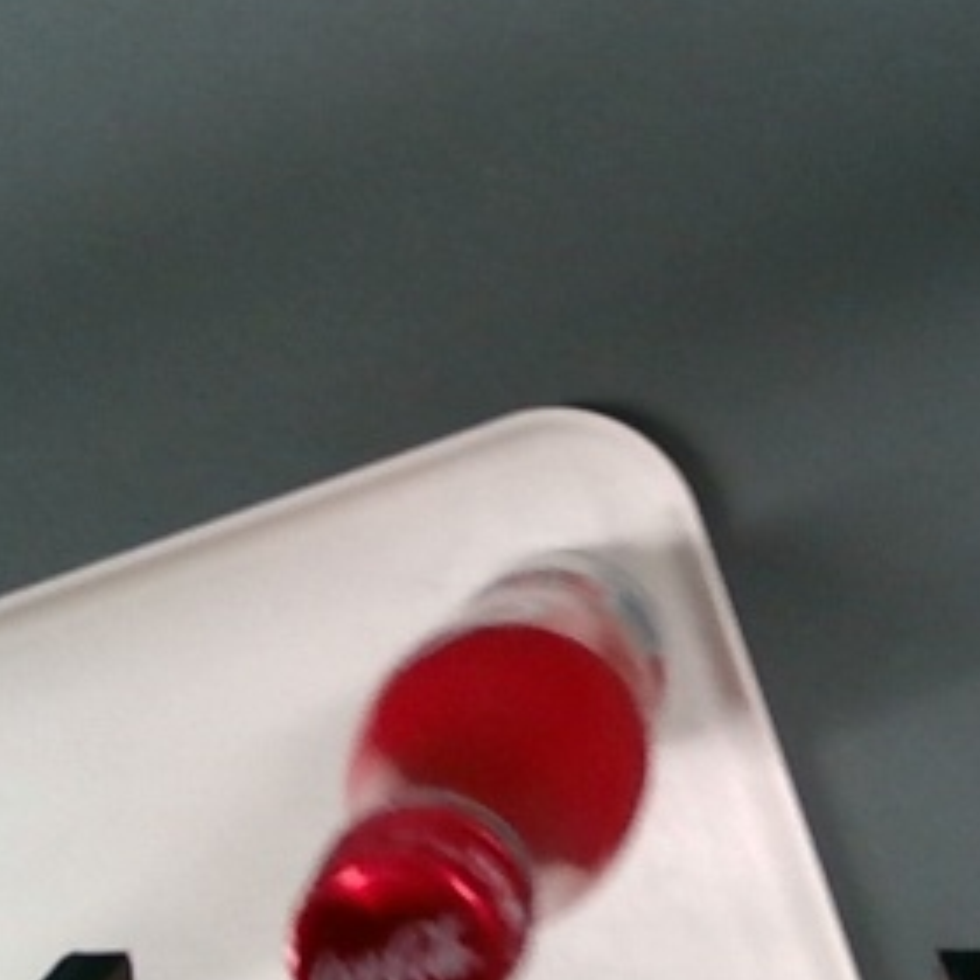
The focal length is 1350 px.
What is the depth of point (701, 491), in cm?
32.4
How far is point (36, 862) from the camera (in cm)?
33.9
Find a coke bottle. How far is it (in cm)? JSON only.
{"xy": [512, 785], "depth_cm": 20.4}
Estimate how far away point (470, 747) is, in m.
0.207
